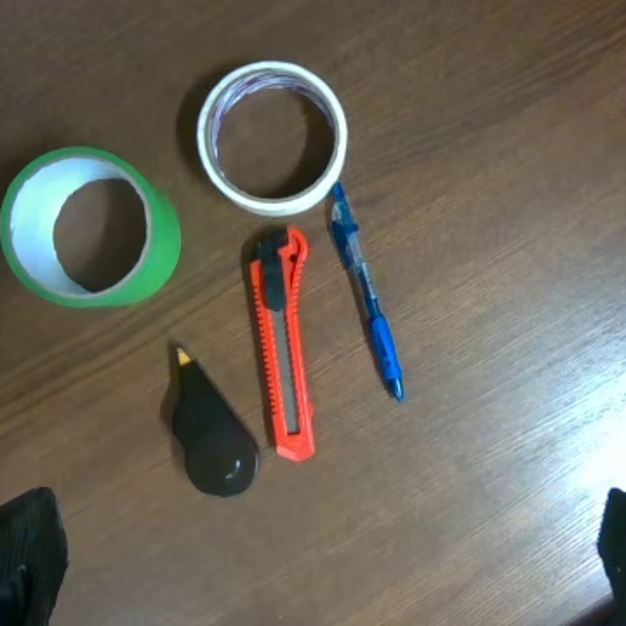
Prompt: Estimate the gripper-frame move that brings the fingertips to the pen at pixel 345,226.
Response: Right 0.003 meters, down 0.029 meters, forward 0.278 meters

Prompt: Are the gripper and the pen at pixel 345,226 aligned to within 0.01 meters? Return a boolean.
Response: False

